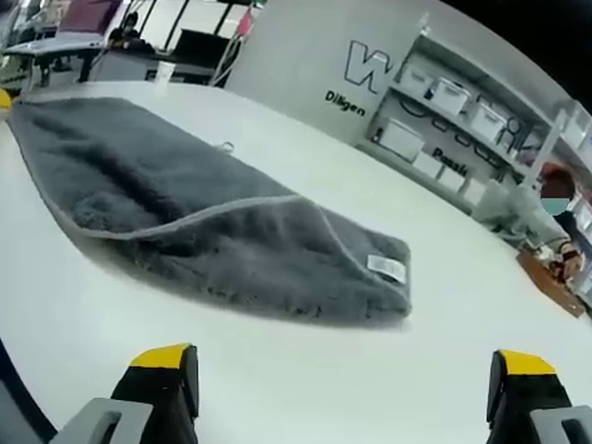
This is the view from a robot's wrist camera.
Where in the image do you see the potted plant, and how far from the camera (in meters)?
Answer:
Not found
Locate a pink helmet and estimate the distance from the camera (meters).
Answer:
Can't see any pink helmet
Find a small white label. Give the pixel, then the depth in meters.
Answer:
(388, 267), 0.30 m
